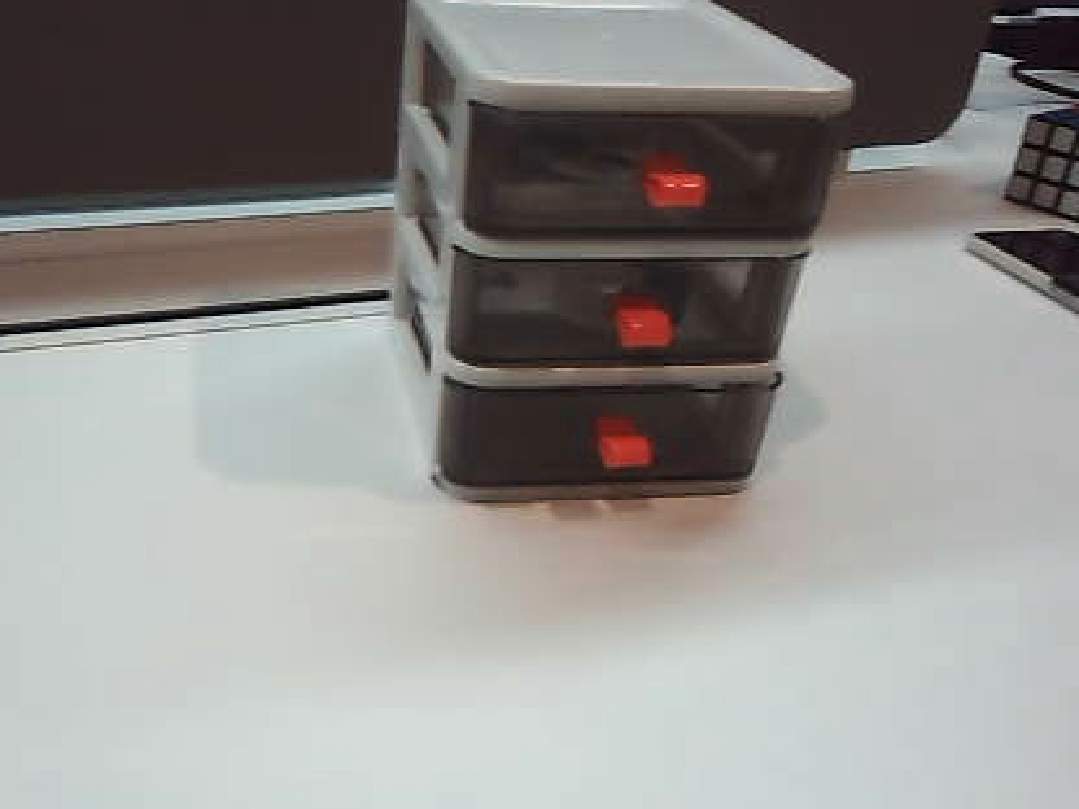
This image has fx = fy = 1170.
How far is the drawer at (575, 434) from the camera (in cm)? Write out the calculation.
Actual size: about 12.7 cm
Endpoints: (439, 436), (761, 433)
Size in the image = sqrt((761 - 439)^2 + (436 - 433)^2) = 322 px
Distance = focal length * actual size / size in the image = 1170 * 12.7 / 322 = 46.1 cm
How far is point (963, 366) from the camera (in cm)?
58.8
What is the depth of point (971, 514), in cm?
47.0
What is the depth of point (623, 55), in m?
0.417
